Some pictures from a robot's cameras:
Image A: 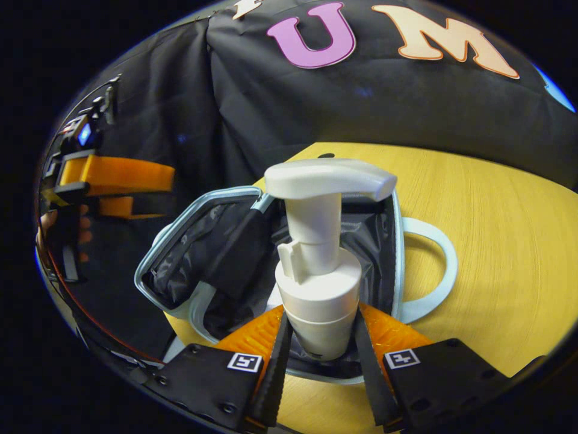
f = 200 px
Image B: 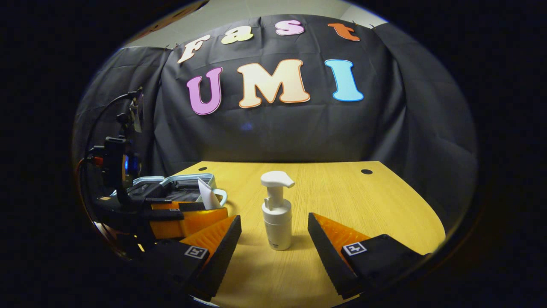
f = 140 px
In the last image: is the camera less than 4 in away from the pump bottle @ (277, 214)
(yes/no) no
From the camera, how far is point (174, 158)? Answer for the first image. 30 in
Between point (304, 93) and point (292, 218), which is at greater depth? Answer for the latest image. point (304, 93)
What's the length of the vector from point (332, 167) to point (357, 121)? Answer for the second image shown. 12 in
